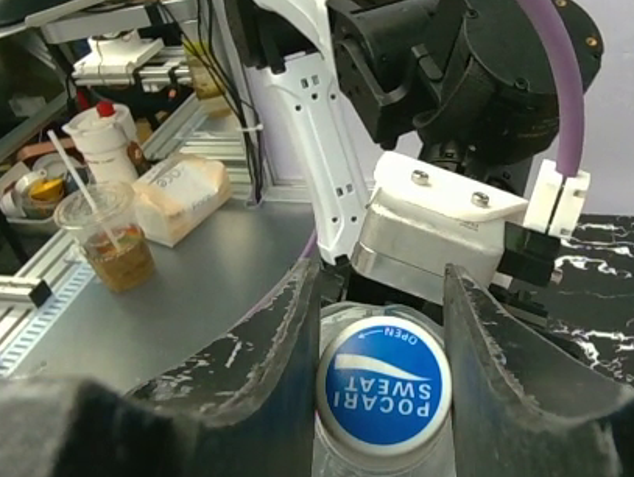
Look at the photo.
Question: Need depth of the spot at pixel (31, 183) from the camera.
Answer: ~246.0 centimetres

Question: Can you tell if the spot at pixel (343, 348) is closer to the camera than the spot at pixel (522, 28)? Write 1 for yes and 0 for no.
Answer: 1

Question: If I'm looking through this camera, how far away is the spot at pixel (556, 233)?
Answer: ~17.4 centimetres

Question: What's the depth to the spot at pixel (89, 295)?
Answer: ~86.9 centimetres

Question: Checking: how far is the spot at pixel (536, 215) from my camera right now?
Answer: ~17.6 centimetres

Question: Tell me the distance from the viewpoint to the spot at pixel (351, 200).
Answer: ~57.8 centimetres

